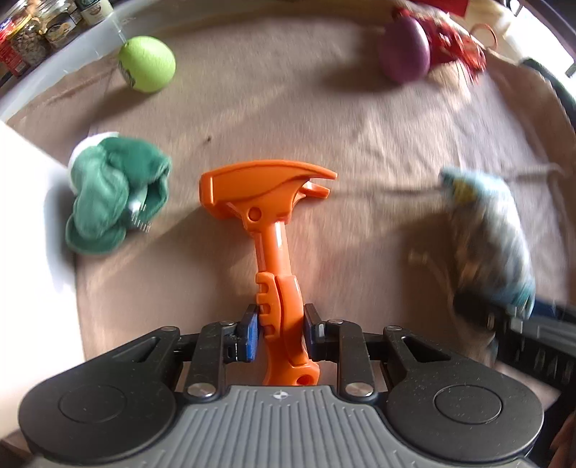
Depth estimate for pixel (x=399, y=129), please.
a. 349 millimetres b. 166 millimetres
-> b.
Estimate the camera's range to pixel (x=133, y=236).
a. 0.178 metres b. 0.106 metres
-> a.
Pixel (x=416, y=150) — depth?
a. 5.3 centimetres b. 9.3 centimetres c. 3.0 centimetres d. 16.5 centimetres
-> d.
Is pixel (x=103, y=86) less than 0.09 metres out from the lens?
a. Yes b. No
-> b.
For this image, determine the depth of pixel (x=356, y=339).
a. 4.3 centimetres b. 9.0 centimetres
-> b.
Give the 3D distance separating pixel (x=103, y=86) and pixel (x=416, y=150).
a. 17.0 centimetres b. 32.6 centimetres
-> b.
